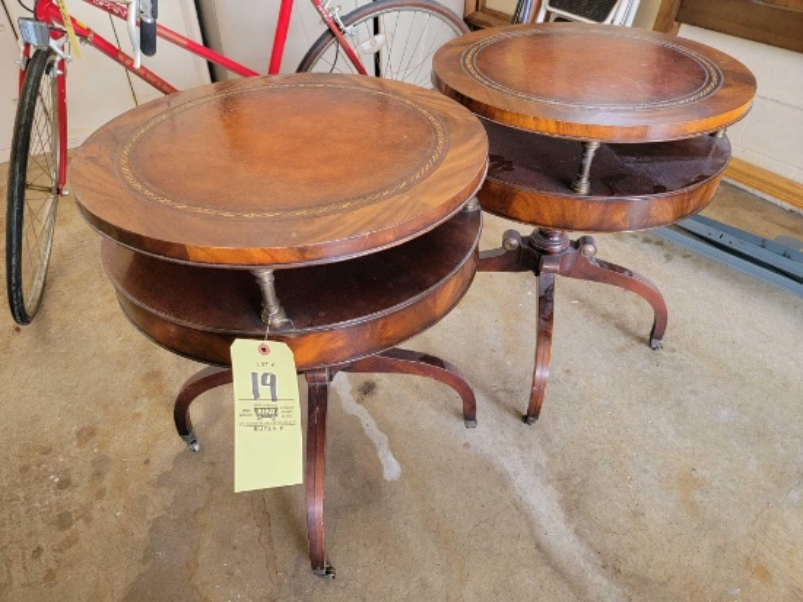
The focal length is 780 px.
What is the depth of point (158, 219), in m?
0.889
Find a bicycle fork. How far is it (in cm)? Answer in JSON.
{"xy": [59, 75], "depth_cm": 164.7}
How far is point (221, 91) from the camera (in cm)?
122.1
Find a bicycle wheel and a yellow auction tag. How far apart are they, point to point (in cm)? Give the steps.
Bicycle wheel: at (32, 189), depth ~ 171.8 cm
Yellow auction tag: at (266, 415), depth ~ 95.9 cm
Offset in the image plane ~ 75.3 cm
Depth offset = 171.8 - 95.9 = 75.9 cm
Straight-line distance = sqrt(offset in the image plane**2 + depth offset**2) = sqrt(75.3**2 + 75.9**2) = 106.9 cm
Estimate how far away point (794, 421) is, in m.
1.445
